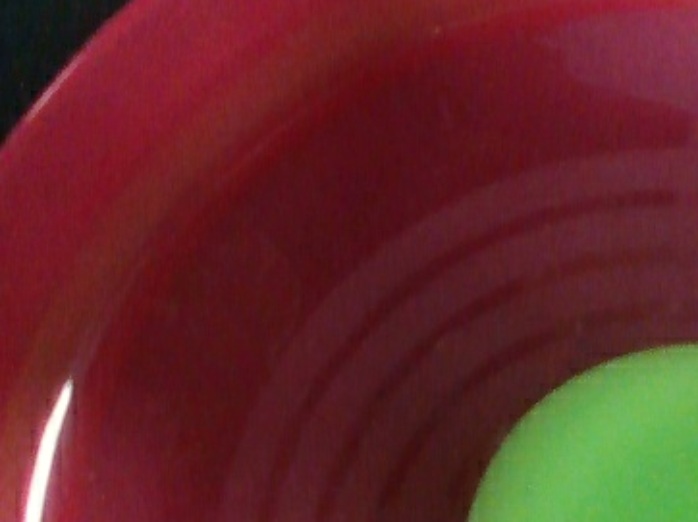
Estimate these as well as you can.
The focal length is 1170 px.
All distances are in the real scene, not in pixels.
range the point at <203, 397> to the point at <463, 465>:
1.3 inches.
the point at <392, 97> distance from viewpoint:
5.7 inches.
lens-to-point at <463, 465> distance:
5.6 inches.
measured depth of the point at <191, 97>:
5.5 inches.
the point at <434, 54> distance to camera:
5.6 inches.
